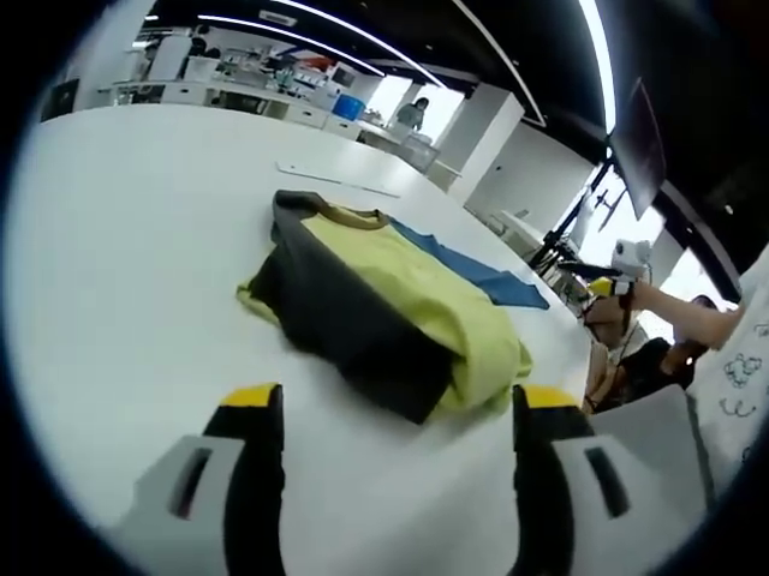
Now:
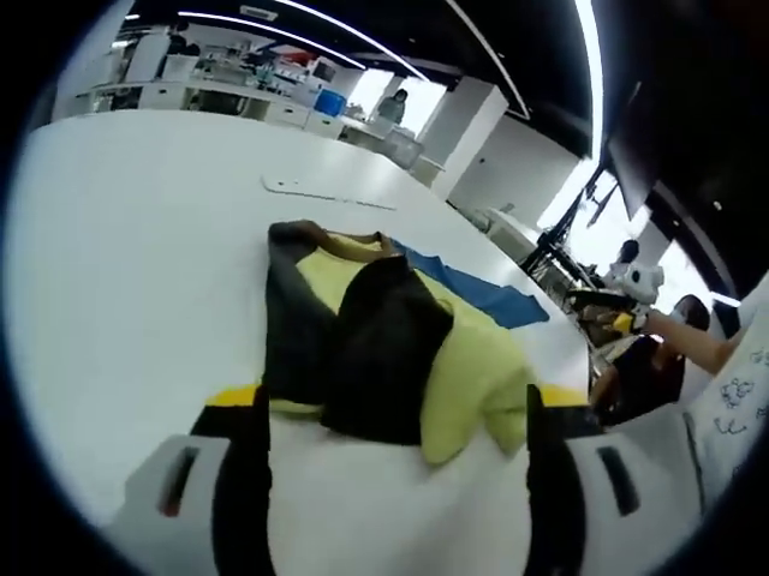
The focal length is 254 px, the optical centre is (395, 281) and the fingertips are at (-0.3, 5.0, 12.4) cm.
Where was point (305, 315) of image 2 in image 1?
[302, 263]
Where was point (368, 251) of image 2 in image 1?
[363, 221]
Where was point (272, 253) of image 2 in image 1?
[276, 214]
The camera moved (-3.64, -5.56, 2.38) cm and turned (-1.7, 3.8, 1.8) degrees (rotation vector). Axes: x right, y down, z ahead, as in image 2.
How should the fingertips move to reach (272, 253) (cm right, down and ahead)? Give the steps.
In image 1: (276, 214)
Lens distortion: too large to triangulate
Estimated depth: about 21.4 cm
Right of the camera: about -11.4 cm
Down from the camera: about -2.6 cm
From the fingertips = (right, down, depth) - fingertips = (-11.4, -2.6, 21.4) - (-0.3, 5.0, 12.4) = (-11.1, -7.6, 9.0) cm
Is that point where the fingertips would close? no
